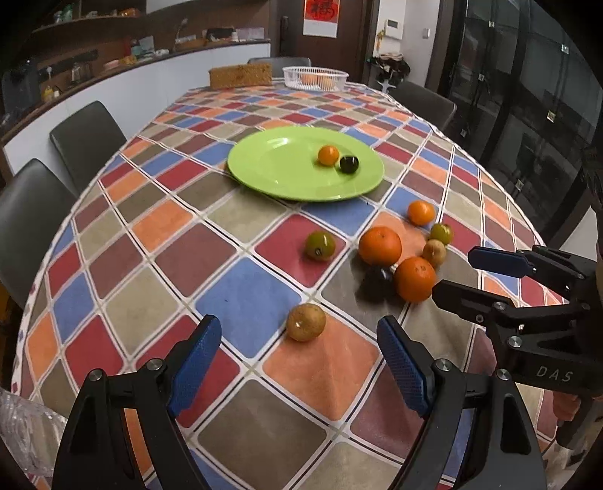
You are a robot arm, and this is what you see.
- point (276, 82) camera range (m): 0.80
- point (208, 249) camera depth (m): 0.21
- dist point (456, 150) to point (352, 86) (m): 0.67
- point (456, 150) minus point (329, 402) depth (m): 0.32
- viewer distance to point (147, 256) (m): 0.21
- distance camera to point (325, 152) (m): 0.29
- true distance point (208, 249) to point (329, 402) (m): 0.17
